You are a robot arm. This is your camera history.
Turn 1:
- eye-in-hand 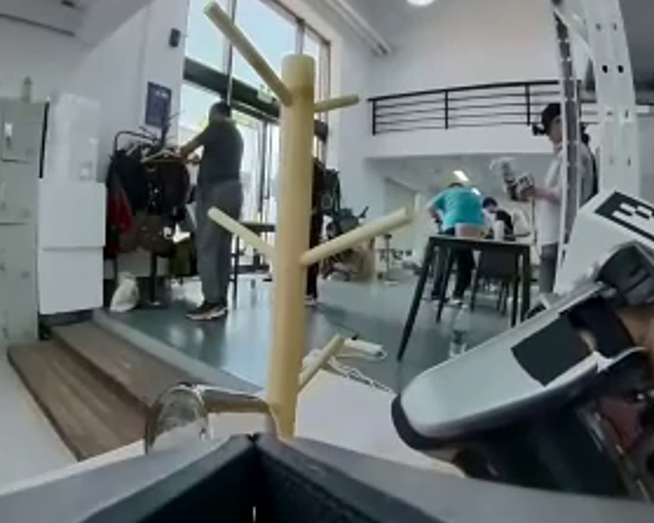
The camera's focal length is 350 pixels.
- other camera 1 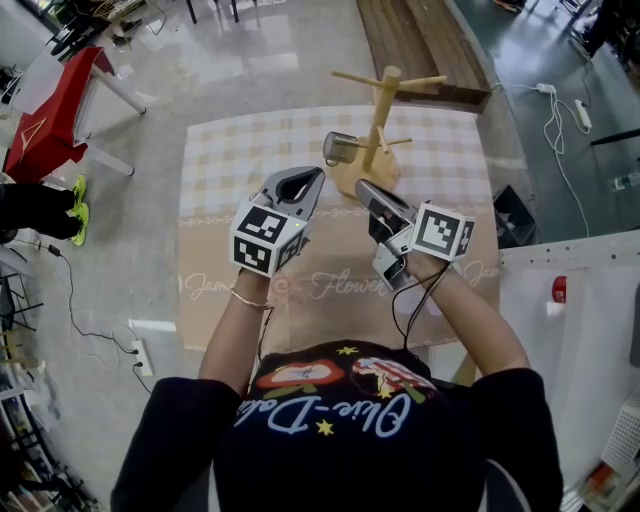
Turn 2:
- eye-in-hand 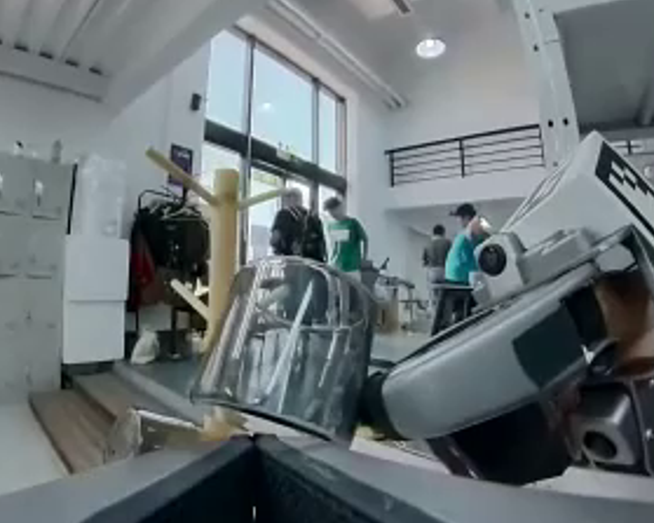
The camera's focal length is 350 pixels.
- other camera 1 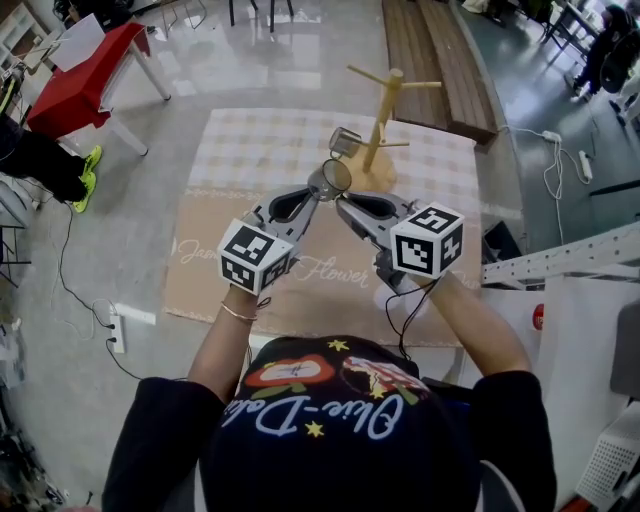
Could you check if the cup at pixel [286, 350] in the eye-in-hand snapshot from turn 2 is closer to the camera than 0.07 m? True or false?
false
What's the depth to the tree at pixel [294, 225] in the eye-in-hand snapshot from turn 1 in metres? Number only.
0.20
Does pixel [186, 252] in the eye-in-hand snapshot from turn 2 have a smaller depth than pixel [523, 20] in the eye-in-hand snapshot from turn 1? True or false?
true
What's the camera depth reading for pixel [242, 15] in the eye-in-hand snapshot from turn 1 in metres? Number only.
4.45
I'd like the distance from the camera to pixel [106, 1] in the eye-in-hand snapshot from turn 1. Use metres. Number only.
1.99
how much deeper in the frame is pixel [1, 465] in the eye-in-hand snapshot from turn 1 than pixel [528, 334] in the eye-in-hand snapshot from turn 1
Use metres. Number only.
0.80
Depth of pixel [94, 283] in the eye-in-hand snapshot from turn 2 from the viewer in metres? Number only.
2.35
